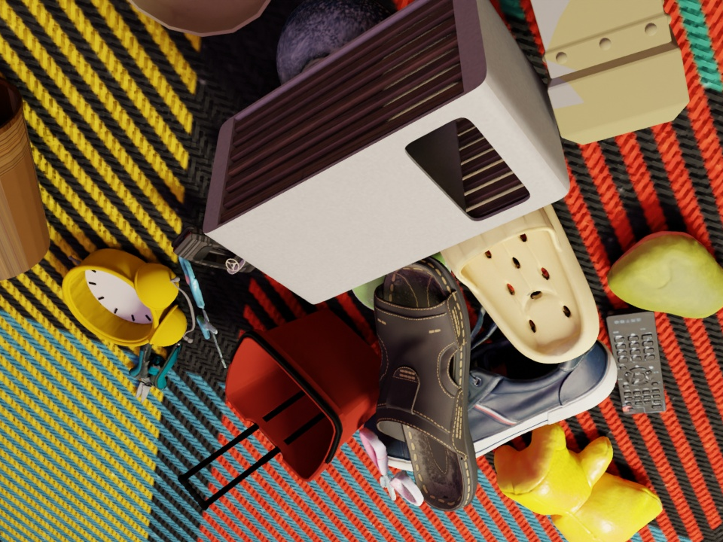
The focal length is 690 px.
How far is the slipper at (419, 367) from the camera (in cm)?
64.3
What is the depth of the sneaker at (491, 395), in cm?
71.9
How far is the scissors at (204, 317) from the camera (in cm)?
74.5
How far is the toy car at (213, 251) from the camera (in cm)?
69.1
